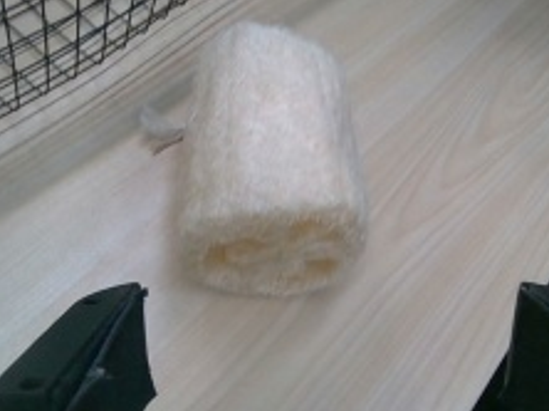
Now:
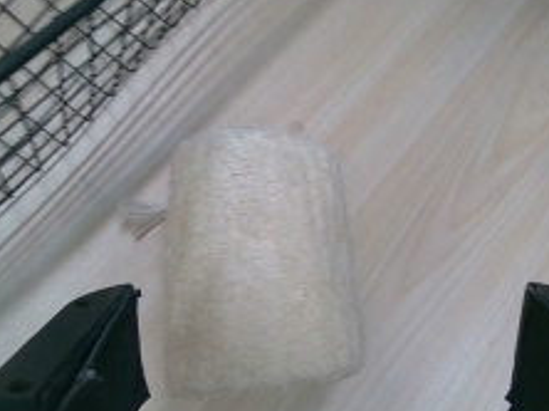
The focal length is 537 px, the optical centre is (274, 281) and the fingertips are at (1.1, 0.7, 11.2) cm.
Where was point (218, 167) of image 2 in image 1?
[242, 47]
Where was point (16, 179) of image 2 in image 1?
[50, 84]
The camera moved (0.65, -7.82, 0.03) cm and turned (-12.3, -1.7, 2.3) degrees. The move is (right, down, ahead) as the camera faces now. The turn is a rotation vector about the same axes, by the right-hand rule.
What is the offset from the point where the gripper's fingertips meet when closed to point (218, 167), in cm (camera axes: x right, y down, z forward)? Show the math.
Same point in image 1: (242, 47)
Lens distortion: small
Corrected for the turn = (242, 47) rotated by (12.3, 1.7, -2.3) degrees = (242, -105)
Parallax in y = -105 − 167 = -272 px
Pixels from centre = -105 − 281 = -386 px
Depth = (focal length × move down − pixels from centre × move ahead) / parallax = (537 × (-7.82) − (-386) × 0.03) / (-272) = (-4199.34 − (-11.58)) / (-272) = -4187.76 / (-272) = 15.4 cm
Right of the camera = (x − centre x) × depth / focal length = (218 − 274) × 15.4 / 537 = -1.6 cm
Down from the camera = (y − centre y) × depth / focal length = (167 − 281) × 15.4 / 537 = -3.3 cm
Offset = (right, down, depth) − fingertips = (-1.6, -3.3, 15.4) − (1.1, 0.7, 11.2) = (-2.7, -4.0, 4.2) cm
Between the fingers? no
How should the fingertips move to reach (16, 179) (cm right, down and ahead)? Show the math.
Same point in image 1: (50, 84)
Lens distortion: small
Corrected for the turn = (50, 84) rotated by (12.3, 1.7, -2.3) degrees = (34, -46)
Parallax in y = -46 − 179 = -225 px
Pixels from centre = -46 − 281 = -327 px
Depth = (focal length × move down − pixels from centre × move ahead) / parallax = (537 × (-7.82) − (-327) × 0.03) / (-225) = (-4199.34 − (-9.81)) / (-225) = -4189.53 / (-225) = 18.6 cm
Right of the camera = (x − centre x) × depth / focal length = (16 − 274) × 18.6 / 537 = -8.9 cm
Down from the camera = (y − centre y) × depth / focal length = (179 − 281) × 18.6 / 537 = -3.5 cm
Offset = (right, down, depth) − fingertips = (-8.9, -3.5, 18.6) − (1.1, 0.7, 11.2) = (-10.0, -4.2, 7.4) cm
Between the fingers? no
